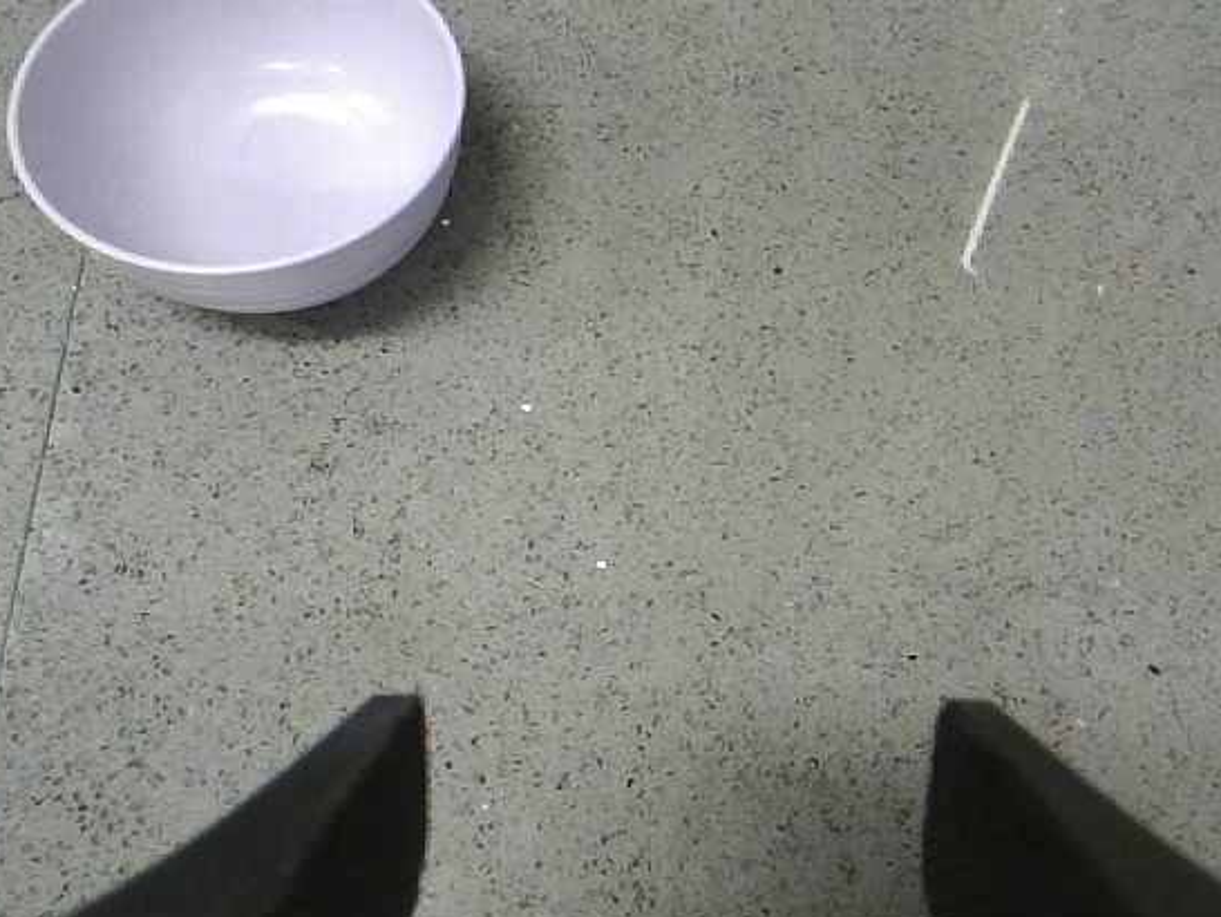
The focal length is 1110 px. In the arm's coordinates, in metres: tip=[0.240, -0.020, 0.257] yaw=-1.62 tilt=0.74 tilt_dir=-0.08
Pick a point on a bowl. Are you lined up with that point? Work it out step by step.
Bowl: pixel (242, 139)
Where the gripper would land if it went straight down: (647, 874)
Error right in the picture ≈ -0.145 m
Error up in the picture ≈ 0.240 m
Picture right, in the arm's axes = (cos(yaw), sin(yaw)) = (cos(-1.62), sin(-1.62)) = (-0.049, -0.999)
Picture up, in the arm's axes = (-sin(yaw), cos(yaw)) = (0.999, -0.049)
Move = error right × picture right + error up × picture up = -0.145 × (-0.049, -0.999) + 0.240 × (0.999, -0.049) = (0.247, 0.133) m
Target = tip + move = (0.240, -0.020) + (0.247, 0.133) = (0.487, 0.113) m
Length of the move = √(0.247² + 0.133²) = 0.281 m
Lined up (within 0.02 m)? 0.281 ≥ 0.02, so no
